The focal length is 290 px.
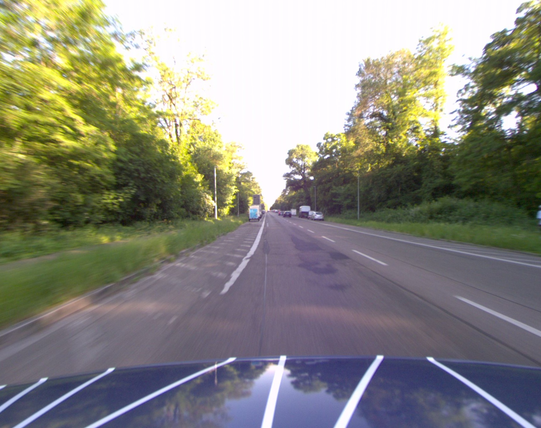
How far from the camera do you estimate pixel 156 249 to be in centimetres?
915

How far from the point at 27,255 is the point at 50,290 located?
6.30 m

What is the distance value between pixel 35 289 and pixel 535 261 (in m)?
12.6

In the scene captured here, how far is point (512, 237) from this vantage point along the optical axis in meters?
11.1

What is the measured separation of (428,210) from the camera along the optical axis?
2464cm

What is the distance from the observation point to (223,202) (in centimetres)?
5502

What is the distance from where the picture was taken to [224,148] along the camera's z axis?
57434 mm

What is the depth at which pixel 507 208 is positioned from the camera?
63.7ft

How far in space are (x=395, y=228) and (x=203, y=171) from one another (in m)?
35.7

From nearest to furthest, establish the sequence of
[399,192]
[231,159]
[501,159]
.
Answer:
[501,159]
[399,192]
[231,159]

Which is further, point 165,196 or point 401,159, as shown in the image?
point 401,159

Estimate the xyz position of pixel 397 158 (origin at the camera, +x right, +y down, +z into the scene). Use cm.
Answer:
(1788, -778, 3916)

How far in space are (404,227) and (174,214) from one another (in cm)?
1795

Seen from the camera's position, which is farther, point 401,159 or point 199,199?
point 401,159

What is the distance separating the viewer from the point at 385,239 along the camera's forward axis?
48.4 ft

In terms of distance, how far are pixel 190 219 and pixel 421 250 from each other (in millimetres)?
25389

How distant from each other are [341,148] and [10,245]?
56620 millimetres

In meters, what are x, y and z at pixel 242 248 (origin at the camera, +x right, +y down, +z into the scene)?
(-1.21, 1.57, 13.23)

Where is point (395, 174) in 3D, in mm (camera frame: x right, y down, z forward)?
(16703, -5256, 37164)

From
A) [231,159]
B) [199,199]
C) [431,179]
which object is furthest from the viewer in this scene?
[231,159]

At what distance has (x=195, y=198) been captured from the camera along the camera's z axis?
30.0 meters

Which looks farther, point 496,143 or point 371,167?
point 371,167

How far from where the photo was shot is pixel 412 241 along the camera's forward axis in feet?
46.6
